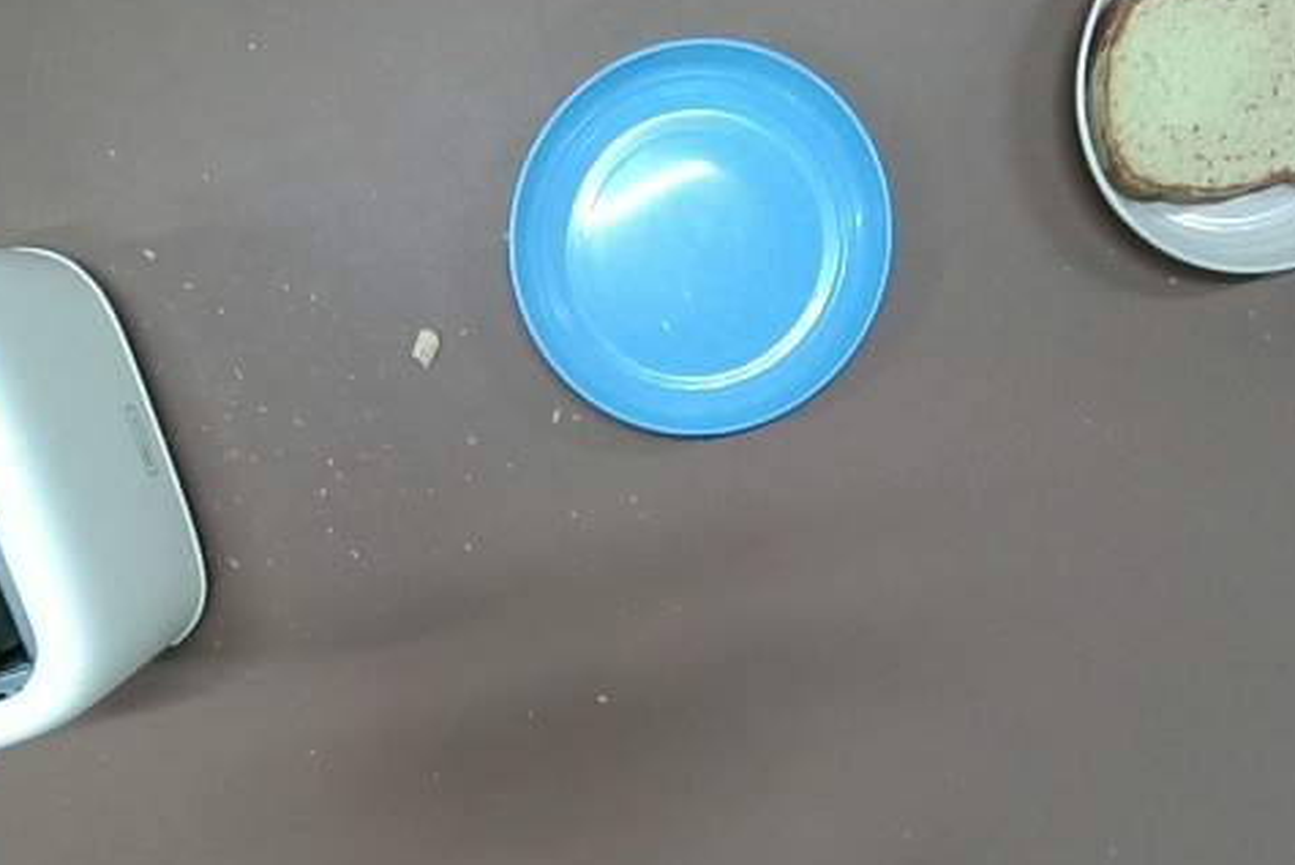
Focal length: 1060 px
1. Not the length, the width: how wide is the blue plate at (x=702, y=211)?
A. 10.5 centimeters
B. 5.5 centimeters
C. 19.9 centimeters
C
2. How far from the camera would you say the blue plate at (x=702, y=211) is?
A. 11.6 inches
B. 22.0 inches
B
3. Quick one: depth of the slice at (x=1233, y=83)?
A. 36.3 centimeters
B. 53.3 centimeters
B
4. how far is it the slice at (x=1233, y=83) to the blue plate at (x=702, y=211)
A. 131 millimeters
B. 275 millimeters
B
